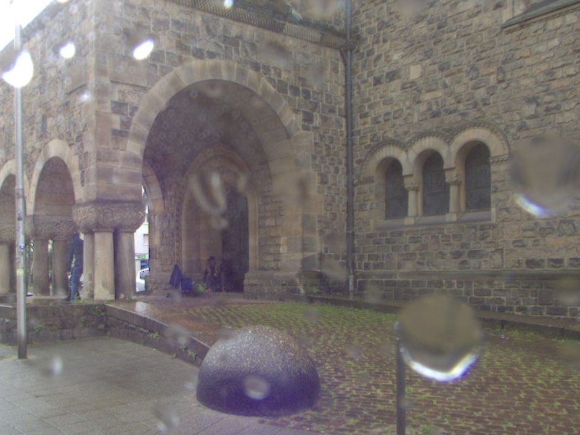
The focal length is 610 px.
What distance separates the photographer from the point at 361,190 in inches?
620

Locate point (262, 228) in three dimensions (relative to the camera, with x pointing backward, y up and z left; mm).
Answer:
(-15719, -280, 713)

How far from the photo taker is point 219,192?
18.2m

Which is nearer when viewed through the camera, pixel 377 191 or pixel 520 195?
pixel 520 195

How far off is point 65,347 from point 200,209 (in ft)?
30.7

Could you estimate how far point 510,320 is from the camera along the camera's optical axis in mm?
12869

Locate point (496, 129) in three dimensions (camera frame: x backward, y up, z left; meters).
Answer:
(-13.49, 1.67, -4.06)

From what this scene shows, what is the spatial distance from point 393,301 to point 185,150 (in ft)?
24.0

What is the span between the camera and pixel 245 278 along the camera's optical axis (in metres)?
17.7

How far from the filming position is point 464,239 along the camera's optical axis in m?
13.8

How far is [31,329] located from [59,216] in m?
4.53

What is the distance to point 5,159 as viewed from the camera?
48.6 ft

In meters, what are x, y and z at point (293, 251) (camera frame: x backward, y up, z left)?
(-14.93, -0.79, -0.05)

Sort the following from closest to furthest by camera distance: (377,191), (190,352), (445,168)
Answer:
(190,352), (445,168), (377,191)

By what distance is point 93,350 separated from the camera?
29.9 feet

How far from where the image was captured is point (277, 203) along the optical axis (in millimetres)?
15347

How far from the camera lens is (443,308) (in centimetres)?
1212

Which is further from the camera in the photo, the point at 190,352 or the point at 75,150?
the point at 75,150

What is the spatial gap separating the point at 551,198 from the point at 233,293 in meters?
7.90

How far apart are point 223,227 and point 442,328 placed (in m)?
8.97

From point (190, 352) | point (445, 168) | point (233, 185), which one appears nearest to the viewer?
point (190, 352)

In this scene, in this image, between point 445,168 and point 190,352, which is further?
point 445,168

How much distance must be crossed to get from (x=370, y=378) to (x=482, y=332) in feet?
13.5
